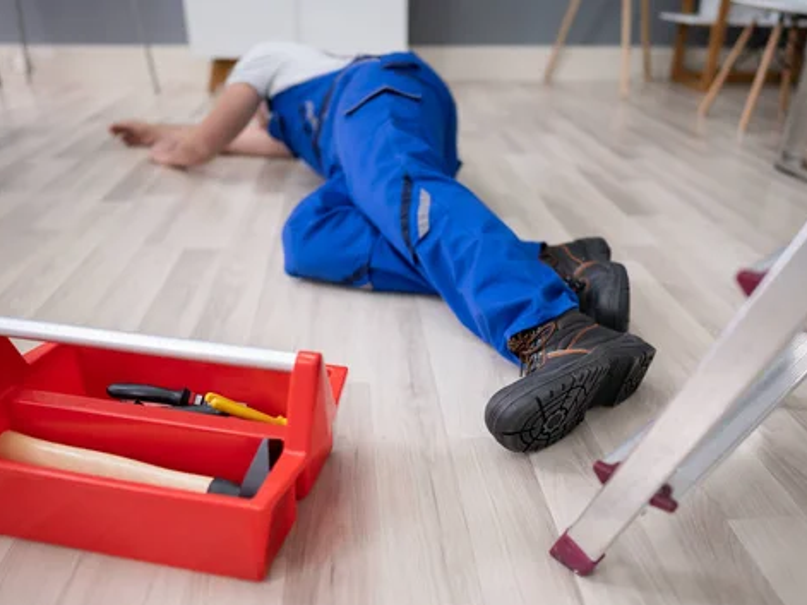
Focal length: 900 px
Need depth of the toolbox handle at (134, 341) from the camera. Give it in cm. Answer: ~99.4 cm
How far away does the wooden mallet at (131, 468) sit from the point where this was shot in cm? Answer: ~104.4 cm
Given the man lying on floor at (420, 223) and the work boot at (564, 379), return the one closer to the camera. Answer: the work boot
